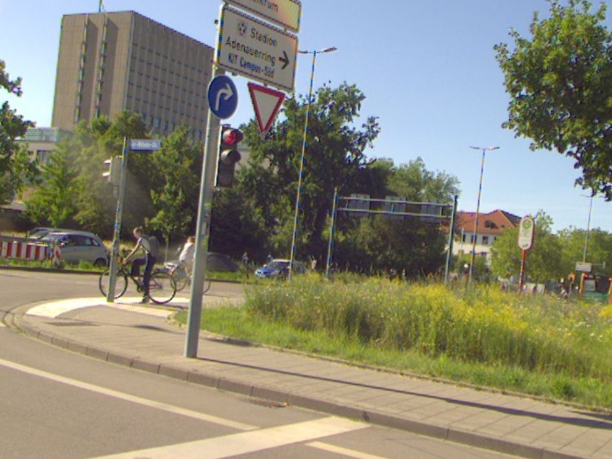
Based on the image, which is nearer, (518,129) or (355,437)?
(355,437)

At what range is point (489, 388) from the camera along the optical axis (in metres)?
12.0

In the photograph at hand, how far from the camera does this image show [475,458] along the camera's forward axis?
27.4 ft

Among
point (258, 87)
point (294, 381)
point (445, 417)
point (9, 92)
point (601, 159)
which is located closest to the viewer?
point (445, 417)

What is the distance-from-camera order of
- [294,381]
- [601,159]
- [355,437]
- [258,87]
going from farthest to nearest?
[601,159], [258,87], [294,381], [355,437]

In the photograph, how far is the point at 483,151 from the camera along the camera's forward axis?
244 feet

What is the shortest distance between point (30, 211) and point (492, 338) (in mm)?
63894

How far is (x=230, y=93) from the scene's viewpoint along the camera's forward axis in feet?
40.2

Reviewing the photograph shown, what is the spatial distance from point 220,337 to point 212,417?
5943mm

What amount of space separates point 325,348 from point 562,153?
14.9 metres

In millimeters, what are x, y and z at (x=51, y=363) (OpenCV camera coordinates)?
(-3260, 1648, 10996)

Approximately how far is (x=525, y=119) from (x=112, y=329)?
16363 millimetres

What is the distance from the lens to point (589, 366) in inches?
522

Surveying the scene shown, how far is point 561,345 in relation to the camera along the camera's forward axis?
13.4 m

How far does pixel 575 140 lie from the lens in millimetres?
26144

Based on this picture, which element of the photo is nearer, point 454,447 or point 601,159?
point 454,447

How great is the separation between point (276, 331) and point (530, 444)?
277 inches

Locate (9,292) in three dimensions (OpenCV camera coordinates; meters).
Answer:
(-6.54, 1.36, 18.98)

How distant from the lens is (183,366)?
37.0 ft

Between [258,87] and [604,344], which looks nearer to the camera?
[258,87]

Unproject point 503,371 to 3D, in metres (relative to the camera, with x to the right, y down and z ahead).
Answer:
(2.88, 2.00, 12.63)

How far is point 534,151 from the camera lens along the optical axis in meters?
28.8

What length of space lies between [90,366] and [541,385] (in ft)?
20.1
